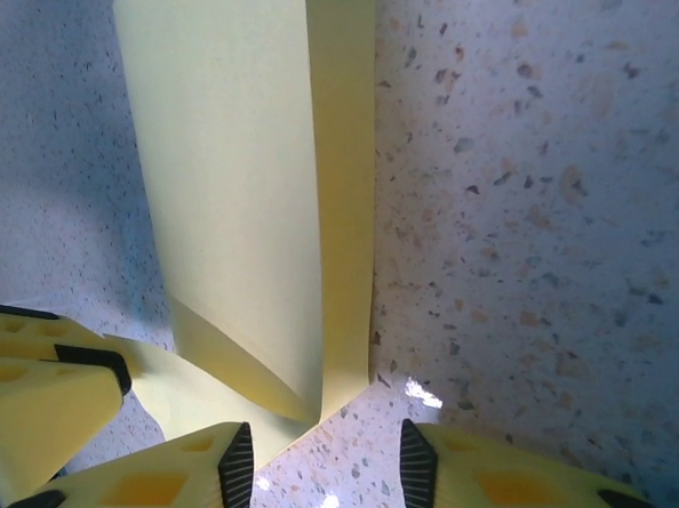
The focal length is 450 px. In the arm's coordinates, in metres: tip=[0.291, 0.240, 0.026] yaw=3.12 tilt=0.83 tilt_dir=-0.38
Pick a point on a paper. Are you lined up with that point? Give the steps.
Paper: at (252, 94)
Spot straight below the gripper: (384, 412)
Offset right in the image: about -0.027 m
Offset up in the image: about 0.073 m
Image right, in the arm's axes = (cos(yaw), sin(yaw)) = (cos(3.12), sin(3.12)) = (-1.000, 0.022)
Image up, in the arm's axes = (-sin(yaw), cos(yaw)) = (-0.022, -1.000)
Move = offset right * image right + offset up * image up = -0.027 * (-1.000, 0.022) + 0.073 * (-0.022, -1.000) = (0.025, -0.074) m
New position = tip + move = (0.291, 0.240) + (0.025, -0.074) = (0.316, 0.166) m
Length of the move = sqrt(0.025^2 + (-0.074)^2) = 0.078 m
Lined up (within 0.02 m)? 0.078 >= 0.02, so no
